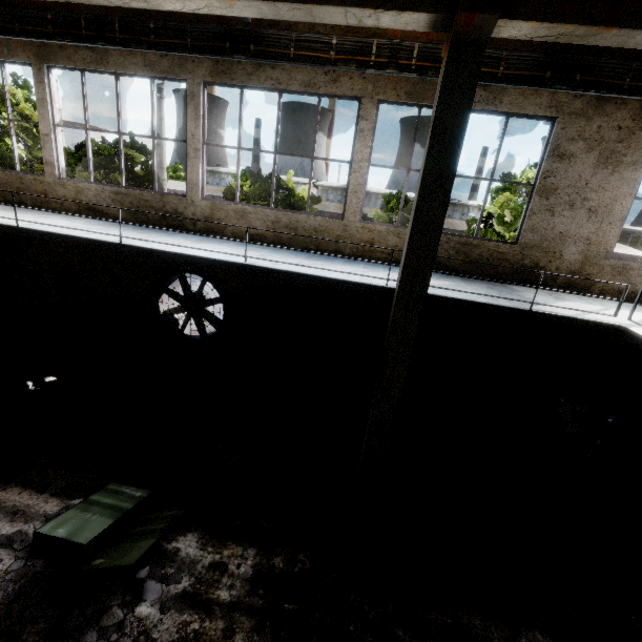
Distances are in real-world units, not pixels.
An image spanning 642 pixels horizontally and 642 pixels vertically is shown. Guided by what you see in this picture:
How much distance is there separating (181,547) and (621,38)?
9.40m

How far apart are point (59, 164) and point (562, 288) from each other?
13203 millimetres

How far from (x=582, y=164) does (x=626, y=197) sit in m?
1.19

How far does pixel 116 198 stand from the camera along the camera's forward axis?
29.3 ft

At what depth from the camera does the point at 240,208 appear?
335 inches

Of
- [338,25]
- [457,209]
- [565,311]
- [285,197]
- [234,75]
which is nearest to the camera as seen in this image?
[565,311]

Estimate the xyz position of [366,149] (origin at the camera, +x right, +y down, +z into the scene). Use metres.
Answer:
(1.03, -3.93, 7.62)

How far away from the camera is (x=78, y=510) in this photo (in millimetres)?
4911

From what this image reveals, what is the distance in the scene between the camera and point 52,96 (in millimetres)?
8432

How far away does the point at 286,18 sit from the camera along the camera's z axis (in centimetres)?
487

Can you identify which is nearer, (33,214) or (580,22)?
(580,22)

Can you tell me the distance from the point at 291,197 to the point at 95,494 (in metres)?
23.2

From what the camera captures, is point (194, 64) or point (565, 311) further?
point (194, 64)

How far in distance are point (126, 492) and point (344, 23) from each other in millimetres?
7946

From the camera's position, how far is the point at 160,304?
9678 millimetres

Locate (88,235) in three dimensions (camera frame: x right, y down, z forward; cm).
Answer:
(-475, -175, 687)

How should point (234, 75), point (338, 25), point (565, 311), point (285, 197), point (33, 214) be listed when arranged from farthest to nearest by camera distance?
1. point (285, 197)
2. point (33, 214)
3. point (234, 75)
4. point (338, 25)
5. point (565, 311)

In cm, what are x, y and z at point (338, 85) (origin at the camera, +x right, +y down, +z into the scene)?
(39, -519, 731)

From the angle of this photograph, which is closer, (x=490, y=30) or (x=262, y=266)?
(x=490, y=30)

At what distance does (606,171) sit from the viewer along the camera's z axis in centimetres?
703

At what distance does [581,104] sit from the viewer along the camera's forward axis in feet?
22.1

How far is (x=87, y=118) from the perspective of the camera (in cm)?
851

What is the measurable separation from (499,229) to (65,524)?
2499cm
